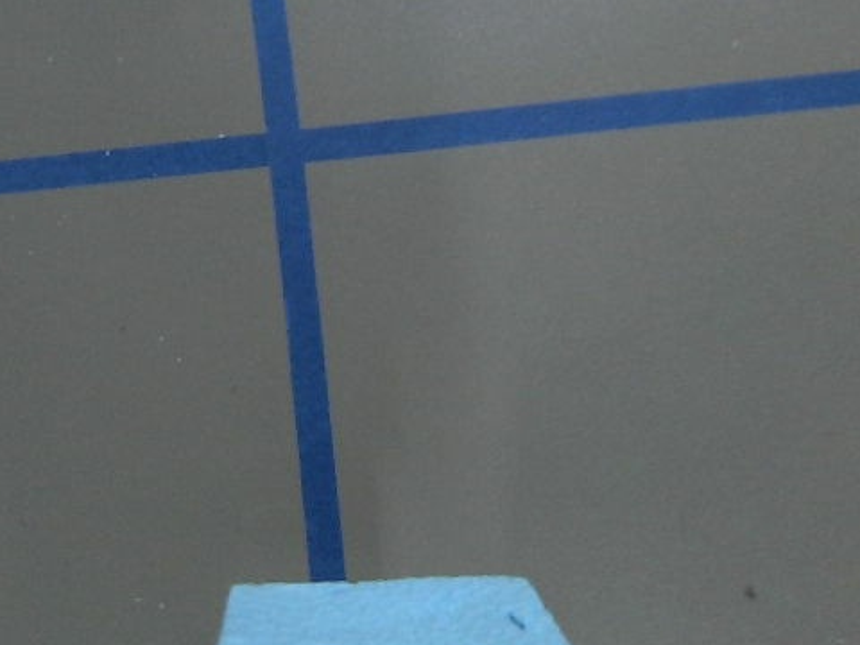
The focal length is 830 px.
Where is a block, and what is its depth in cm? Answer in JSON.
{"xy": [425, 638], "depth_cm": 14.2}
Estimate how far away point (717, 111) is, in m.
0.23
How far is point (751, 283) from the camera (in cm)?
22.9
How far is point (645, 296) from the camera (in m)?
0.23
